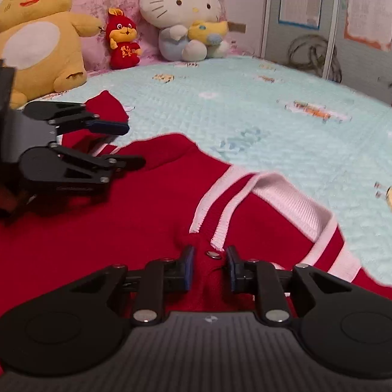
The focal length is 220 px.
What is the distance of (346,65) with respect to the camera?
1.340 meters

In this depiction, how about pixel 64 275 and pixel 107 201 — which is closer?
pixel 64 275

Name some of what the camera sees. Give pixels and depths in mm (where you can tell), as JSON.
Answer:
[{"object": "yellow bear", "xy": [33, 51]}, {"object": "small red doll", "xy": [122, 39], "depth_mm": 847}, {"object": "red knit cardigan", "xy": [121, 229], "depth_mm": 163}, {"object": "white-striped collar", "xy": [287, 196], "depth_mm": 214}, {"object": "white cat plush", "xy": [185, 26], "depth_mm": 903}, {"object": "metal snap button", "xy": [212, 254], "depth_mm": 146}]

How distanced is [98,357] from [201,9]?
132.3 cm

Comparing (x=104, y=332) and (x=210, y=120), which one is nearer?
(x=104, y=332)

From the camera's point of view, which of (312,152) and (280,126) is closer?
(312,152)

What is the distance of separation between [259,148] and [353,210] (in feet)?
0.507

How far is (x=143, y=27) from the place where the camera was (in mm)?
941

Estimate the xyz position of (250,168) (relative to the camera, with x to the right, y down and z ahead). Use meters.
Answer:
(0.065, -0.033, 0.265)

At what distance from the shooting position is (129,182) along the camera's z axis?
22.9cm

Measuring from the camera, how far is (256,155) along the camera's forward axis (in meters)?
0.291

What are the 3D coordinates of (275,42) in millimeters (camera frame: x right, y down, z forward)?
(753, -1519, 1733)

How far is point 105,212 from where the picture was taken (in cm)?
19.2

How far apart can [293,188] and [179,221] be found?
0.399 feet

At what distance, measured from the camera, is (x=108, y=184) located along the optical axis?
20.0cm

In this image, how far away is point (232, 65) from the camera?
34.40 inches

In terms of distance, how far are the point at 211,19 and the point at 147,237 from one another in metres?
1.250

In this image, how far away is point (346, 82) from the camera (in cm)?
142.5
